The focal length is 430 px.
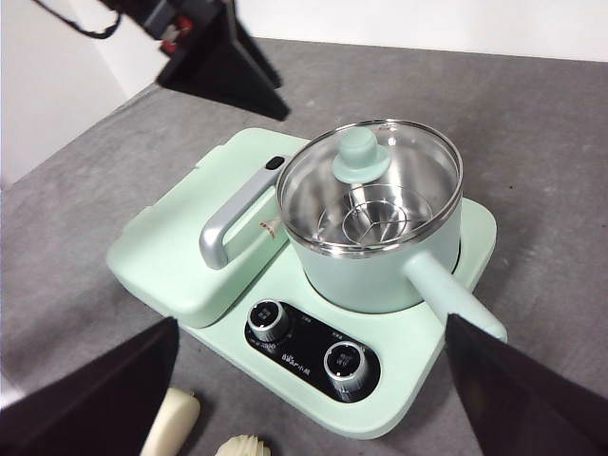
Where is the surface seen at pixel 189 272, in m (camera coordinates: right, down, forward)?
(-0.118, 0.044, 0.415)

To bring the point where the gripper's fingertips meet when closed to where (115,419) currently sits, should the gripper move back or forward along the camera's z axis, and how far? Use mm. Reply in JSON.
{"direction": "back", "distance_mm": 33}

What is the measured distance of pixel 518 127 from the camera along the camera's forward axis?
1.870 feet

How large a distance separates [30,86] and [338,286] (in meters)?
1.425

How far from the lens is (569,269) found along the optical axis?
41.8cm

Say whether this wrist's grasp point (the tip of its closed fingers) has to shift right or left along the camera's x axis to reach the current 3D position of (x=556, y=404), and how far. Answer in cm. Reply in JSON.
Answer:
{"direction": "right", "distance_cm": 4.2}

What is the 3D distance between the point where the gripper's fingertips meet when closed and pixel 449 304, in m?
0.195

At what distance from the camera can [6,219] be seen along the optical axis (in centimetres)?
71.9

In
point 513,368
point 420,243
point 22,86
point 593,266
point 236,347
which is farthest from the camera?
point 22,86

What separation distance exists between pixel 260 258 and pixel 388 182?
151mm

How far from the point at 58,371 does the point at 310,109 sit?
51.9 centimetres

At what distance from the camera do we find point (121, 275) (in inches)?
17.63

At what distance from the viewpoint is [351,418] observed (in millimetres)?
320

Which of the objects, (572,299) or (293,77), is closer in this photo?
(572,299)

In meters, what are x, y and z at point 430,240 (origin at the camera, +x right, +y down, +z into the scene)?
(0.089, 0.011, 0.321)

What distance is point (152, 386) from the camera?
0.346 ft

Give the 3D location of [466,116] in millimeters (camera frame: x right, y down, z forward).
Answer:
(221, -157, 613)

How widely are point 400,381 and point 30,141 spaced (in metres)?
1.520

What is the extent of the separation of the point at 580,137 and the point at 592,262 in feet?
0.640

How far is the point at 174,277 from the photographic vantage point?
41.5 cm

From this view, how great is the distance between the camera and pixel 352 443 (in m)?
0.359

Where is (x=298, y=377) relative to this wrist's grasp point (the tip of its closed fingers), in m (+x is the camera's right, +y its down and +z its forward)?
(-0.011, 0.094, 0.227)

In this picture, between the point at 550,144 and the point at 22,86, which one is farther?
the point at 22,86

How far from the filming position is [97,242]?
62.0 cm

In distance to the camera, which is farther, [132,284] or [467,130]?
[467,130]

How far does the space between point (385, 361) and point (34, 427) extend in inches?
11.93

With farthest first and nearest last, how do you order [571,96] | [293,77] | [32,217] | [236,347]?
1. [293,77]
2. [32,217]
3. [571,96]
4. [236,347]
